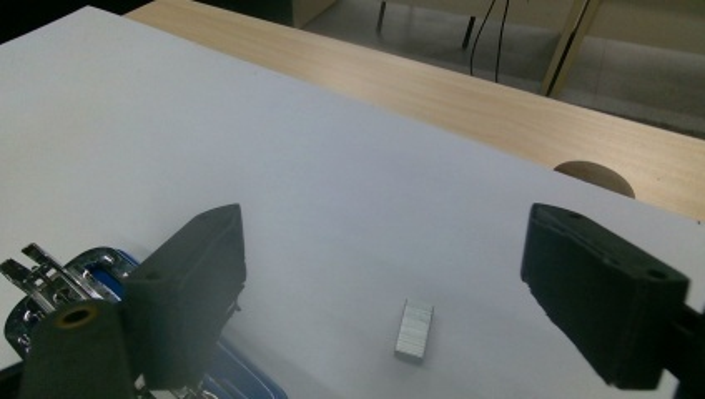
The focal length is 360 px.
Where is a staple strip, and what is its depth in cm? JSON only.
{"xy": [414, 330], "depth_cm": 15.5}
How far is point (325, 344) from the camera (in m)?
0.159
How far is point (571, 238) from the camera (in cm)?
7.8
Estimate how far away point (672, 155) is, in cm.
24.3
